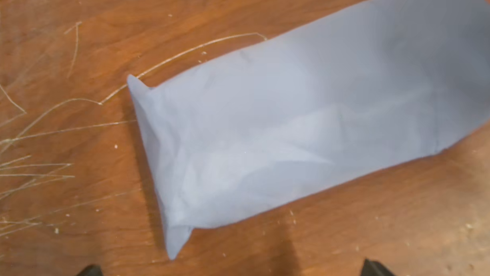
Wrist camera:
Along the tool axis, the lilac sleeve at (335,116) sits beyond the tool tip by 5.1 centimetres.
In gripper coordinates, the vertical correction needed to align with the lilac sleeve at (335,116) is 3.1 centimetres up.
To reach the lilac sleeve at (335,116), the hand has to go right.
